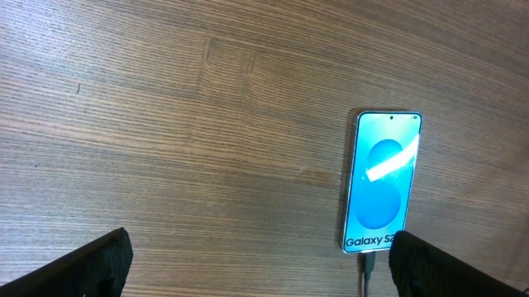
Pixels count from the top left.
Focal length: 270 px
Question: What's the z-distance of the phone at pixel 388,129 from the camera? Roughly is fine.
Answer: The phone at pixel 388,129 sits about 25 centimetres away.

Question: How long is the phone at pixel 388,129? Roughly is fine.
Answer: My estimate is 14 centimetres.

